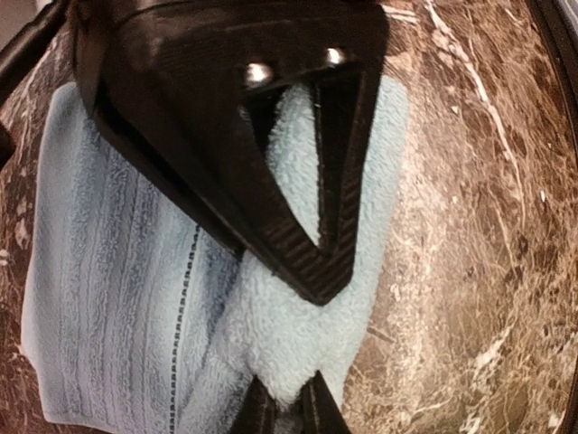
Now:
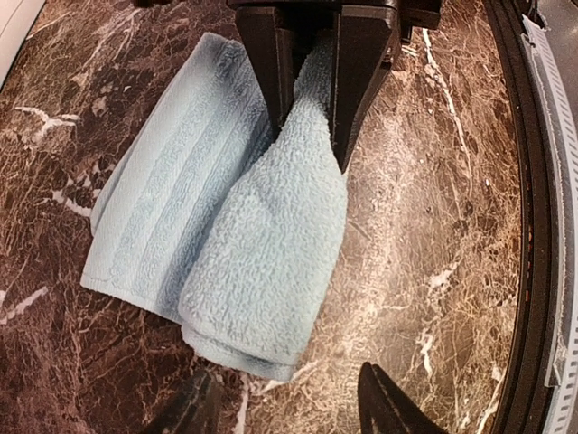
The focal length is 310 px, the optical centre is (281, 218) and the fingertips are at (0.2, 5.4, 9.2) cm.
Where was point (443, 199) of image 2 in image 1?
[490, 247]
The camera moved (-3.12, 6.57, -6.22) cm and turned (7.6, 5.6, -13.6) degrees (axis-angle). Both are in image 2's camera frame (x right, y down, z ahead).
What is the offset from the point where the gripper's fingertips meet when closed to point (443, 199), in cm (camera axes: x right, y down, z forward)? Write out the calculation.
Same point in image 1: (490, 247)
Lens distortion: too large to triangulate
Estimated depth ≈ 19.3 cm
Right of the camera ≈ 11.2 cm
Down from the camera ≈ -1.3 cm
From the fingertips = (right, down, depth) − fingertips = (11.2, -1.3, 19.3) − (0.2, 5.4, 9.2) = (11.0, -6.7, 10.1) cm
Is that point where the fingertips would close? no
